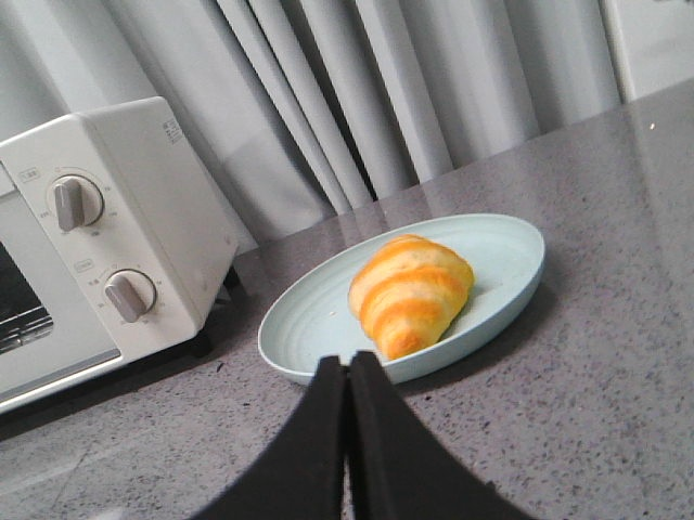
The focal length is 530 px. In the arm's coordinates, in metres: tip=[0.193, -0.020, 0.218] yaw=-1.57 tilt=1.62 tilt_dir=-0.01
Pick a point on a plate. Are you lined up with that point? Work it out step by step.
Plate: pixel (324, 324)
Going straight down, the gripper lands: below the picture
Offset right in the picture ≈ -0.062 m
Offset up in the picture ≈ 0.258 m
Picture right, in the arm's axes = (cos(yaw), sin(yaw)) = (cos(-1.57), sin(-1.57)) = (0.001, -1.000)
Picture up, in the arm's axes = (-sin(yaw), cos(yaw)) = (1.000, 0.001)
Move = offset right × picture right + offset up × picture up = -0.062 × (0.001, -1.000) + 0.258 × (1.000, 0.001) = (0.258, 0.062) m
New position = tip + move = (0.193, -0.020) + (0.258, 0.062) = (0.451, 0.042) m
Length of the move = √(0.258² + 0.062²) = 0.265 m
Lined up (within 0.02 m)? 0.265 ≥ 0.02, so no
